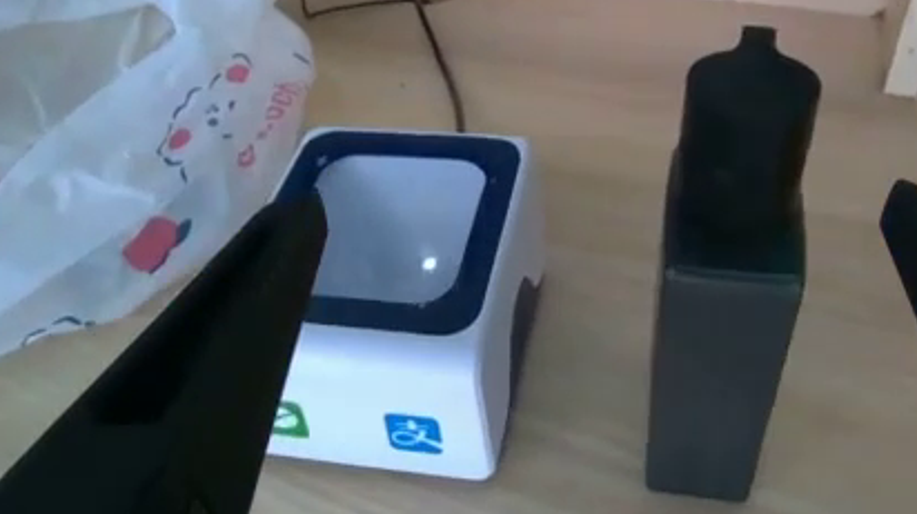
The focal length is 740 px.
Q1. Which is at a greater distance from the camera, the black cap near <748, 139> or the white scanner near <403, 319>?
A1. the white scanner

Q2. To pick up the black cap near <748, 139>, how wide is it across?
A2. 3 cm

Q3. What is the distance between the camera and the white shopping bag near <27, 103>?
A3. 45 cm

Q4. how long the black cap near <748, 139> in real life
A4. 5 cm

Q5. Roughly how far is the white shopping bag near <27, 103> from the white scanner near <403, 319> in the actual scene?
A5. 37 cm

